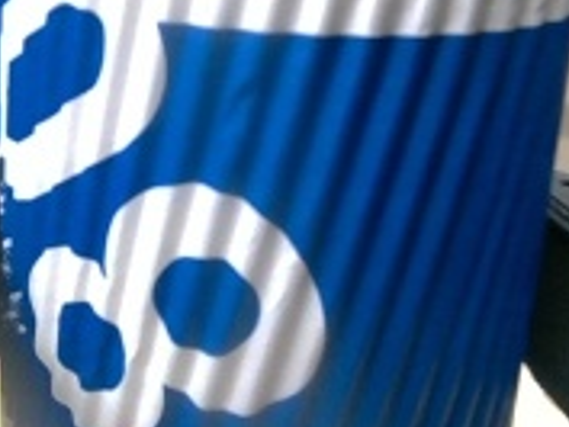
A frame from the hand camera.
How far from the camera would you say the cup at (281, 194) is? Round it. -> around 6 centimetres
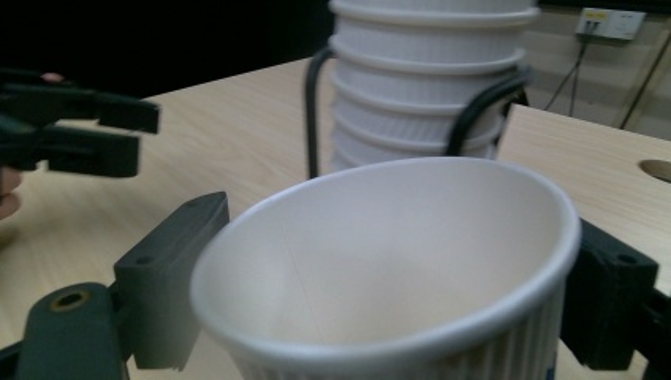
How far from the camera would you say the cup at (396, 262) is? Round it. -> around 9 centimetres
